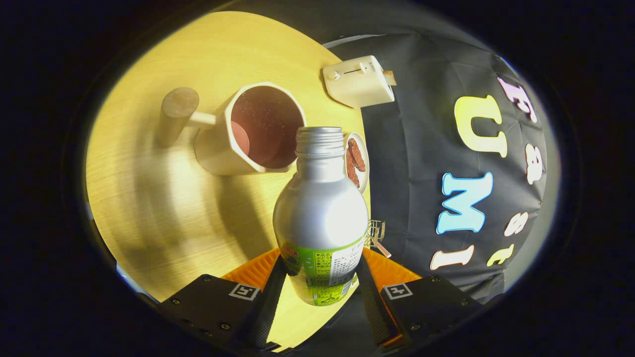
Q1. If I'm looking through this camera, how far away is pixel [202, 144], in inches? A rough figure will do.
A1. 5 in.

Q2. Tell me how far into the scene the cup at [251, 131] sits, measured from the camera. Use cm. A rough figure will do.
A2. 19 cm.

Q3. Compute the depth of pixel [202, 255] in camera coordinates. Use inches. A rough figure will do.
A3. 6 in.

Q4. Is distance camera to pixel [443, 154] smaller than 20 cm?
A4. No.

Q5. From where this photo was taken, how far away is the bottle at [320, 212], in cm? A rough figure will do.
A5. 8 cm.

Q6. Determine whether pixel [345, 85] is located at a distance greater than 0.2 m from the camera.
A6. Yes.

